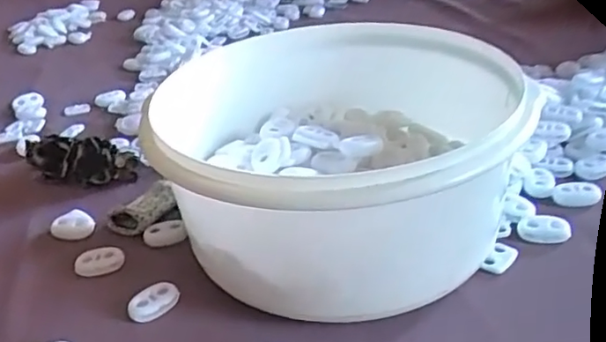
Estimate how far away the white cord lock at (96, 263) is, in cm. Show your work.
Endpoints: (73, 268), (125, 255)
True size ≈ 2.5 cm
Apparent size = √((125 − 73)² + (268 − 255)²) = 54 px
Focal length ≈ 600 px
Depth = focal length × true size ÷ apparent size = 600 × 2.5 ÷ 54 = 27.8 cm
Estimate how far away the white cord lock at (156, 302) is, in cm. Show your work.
Endpoints: (128, 316), (177, 287)
True size ≈ 2.5 cm
Apparent size = √((177 − 128)² + (316 − 287)²) = 57 px
Depth = focal length × true size ÷ apparent size = 600 × 2.5 ÷ 57 = 26.3 cm
